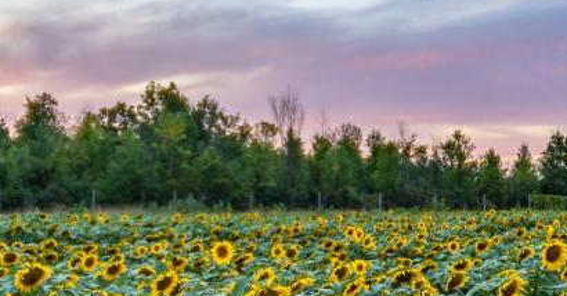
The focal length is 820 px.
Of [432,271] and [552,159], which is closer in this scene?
[432,271]

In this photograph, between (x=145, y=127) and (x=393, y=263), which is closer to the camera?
(x=393, y=263)

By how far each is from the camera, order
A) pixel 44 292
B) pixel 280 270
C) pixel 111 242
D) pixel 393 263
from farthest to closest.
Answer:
pixel 111 242, pixel 393 263, pixel 280 270, pixel 44 292

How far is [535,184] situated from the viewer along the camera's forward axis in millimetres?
53879

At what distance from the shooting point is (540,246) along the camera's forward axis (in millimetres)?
6075

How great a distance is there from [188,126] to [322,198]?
1251cm

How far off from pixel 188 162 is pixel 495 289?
42942 mm

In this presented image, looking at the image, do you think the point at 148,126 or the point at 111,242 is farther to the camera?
the point at 148,126

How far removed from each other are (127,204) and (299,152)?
36.4 feet

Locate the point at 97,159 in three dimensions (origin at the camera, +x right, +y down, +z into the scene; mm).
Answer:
(-10633, 663, 45993)

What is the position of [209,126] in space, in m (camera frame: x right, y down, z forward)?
(-5.31, -1.53, 58.27)

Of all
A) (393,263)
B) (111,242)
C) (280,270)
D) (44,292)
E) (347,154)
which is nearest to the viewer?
(44,292)

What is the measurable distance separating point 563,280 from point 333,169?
42.9m

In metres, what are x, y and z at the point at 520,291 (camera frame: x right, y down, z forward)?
(1.01, 0.62, 3.57)

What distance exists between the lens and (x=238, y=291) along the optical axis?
278cm

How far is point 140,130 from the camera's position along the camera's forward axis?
59.1 m

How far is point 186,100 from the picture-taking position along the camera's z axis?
5907 cm

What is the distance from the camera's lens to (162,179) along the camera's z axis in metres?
43.0

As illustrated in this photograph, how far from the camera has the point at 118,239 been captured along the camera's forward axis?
1014 centimetres

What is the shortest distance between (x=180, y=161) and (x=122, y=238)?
3532 cm

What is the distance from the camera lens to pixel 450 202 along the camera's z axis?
47.9 meters

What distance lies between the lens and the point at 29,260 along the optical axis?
16.3 ft

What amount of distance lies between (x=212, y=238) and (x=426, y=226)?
2.66m
